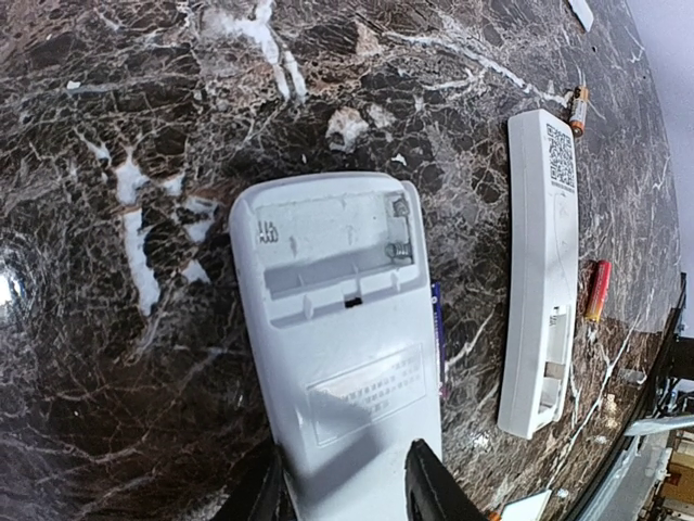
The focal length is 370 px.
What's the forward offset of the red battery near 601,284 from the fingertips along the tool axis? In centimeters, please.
11.7 centimeters
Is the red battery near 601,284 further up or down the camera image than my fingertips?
Up
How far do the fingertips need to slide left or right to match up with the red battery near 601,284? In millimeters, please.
Right by 170 millimeters
